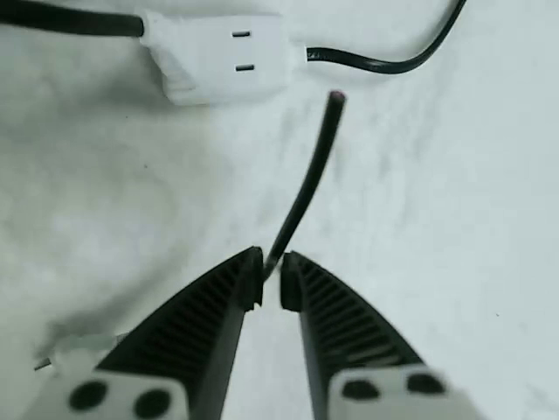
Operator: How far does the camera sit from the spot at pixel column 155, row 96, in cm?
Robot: approximately 16.3 centimeters
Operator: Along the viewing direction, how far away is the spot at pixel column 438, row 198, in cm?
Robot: approximately 18.8 centimeters
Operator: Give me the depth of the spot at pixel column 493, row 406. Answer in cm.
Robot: approximately 20.7 centimeters
